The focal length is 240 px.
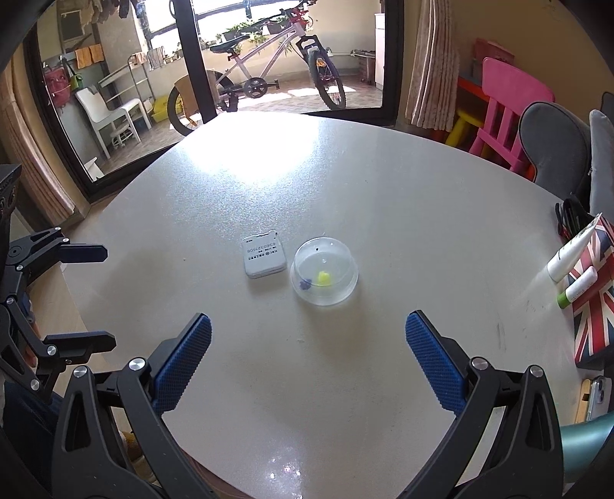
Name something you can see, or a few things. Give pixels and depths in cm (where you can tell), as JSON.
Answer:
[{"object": "small white flat pack", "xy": [264, 259], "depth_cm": 22.0}, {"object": "teal bottle", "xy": [583, 441]}, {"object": "Union Jack tissue box", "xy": [591, 291]}, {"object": "phone", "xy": [598, 391]}, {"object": "clear plastic dome lid", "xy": [325, 270]}, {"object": "bicycle", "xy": [256, 88], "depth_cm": 121.0}]

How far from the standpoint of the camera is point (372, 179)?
29.3 centimetres

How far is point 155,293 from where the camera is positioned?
0.704ft

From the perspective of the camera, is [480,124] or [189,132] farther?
[189,132]

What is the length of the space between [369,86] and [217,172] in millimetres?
2288

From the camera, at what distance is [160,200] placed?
1.033 ft

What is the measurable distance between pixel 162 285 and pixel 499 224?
0.414 meters

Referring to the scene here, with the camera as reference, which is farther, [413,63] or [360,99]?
[360,99]

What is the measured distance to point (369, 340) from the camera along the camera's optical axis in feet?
0.570

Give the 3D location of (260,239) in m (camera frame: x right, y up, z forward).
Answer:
(-0.047, 0.010, 0.235)

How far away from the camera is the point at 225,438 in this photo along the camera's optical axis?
130 millimetres

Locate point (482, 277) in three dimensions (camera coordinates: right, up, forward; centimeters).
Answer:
(18.0, -2.9, 19.3)

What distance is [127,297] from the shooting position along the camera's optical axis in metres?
0.213

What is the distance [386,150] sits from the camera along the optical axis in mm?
335

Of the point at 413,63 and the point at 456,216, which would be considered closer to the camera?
the point at 456,216

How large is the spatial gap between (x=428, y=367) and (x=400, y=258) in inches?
5.85

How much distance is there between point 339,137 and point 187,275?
31.7cm

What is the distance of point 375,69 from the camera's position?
1.715m
